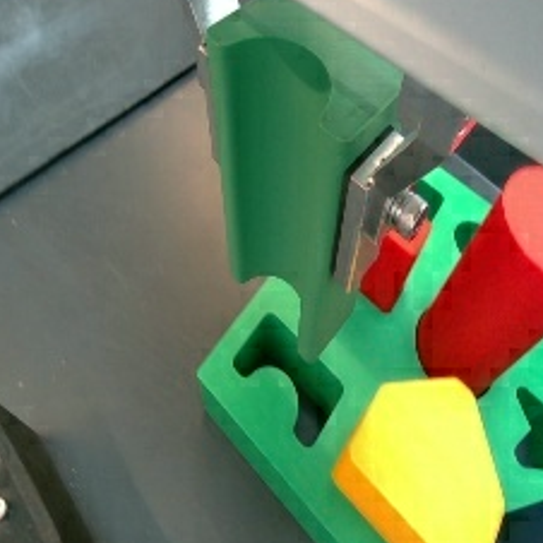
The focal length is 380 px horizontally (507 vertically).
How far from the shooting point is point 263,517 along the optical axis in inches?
9.61

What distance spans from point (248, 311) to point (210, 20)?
0.143m

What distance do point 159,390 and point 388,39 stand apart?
248 millimetres

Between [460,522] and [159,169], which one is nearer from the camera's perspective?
[460,522]

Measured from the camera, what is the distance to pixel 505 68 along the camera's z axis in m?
0.062

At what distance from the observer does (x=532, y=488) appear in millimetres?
211

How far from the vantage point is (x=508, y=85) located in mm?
63

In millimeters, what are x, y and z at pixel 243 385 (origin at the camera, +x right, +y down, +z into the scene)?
(-17, 52, 228)

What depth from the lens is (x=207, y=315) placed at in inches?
11.89

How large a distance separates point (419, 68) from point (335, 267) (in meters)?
0.075

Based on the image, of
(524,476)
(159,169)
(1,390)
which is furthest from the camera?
(159,169)

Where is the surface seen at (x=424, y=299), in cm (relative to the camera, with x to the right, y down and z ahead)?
(10.6, 1.4, 26.1)

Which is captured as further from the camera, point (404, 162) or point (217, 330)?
point (217, 330)

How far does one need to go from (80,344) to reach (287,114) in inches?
9.05

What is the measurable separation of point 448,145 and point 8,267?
341 millimetres

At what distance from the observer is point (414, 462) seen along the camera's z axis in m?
0.166

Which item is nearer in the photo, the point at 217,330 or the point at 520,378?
the point at 520,378

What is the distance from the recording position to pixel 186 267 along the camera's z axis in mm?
320

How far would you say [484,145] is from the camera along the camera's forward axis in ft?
1.223

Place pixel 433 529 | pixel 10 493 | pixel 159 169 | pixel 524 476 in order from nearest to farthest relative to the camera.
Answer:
pixel 433 529 < pixel 524 476 < pixel 10 493 < pixel 159 169

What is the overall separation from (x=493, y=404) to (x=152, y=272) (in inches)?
10.25

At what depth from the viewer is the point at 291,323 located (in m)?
0.247

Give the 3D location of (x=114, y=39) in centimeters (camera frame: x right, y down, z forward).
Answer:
(-16.1, -17.8, 38.0)
